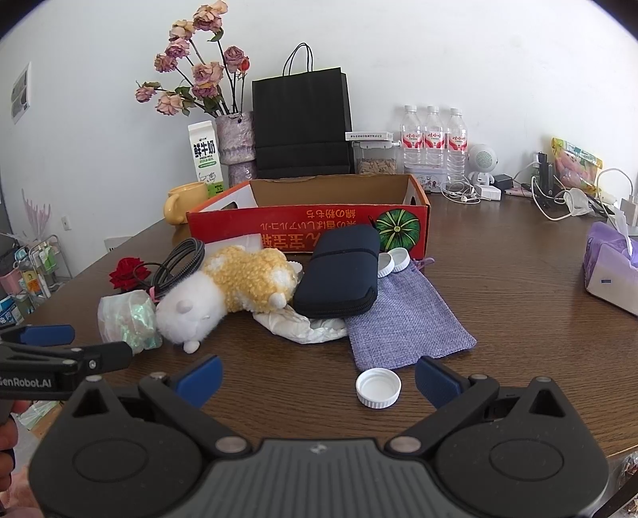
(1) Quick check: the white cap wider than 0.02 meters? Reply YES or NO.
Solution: YES
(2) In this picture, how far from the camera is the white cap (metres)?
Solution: 0.191 meters
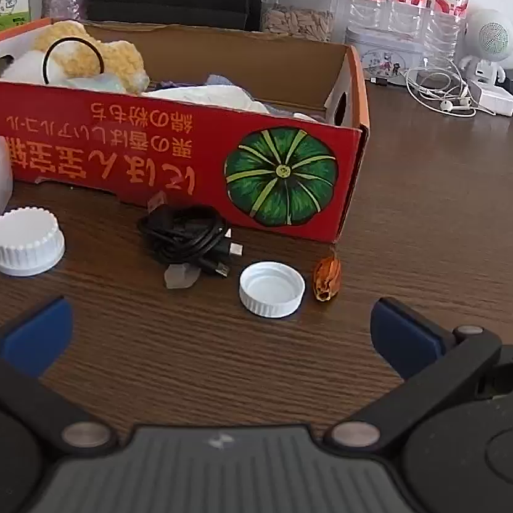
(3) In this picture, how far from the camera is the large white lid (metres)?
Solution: 0.212 meters
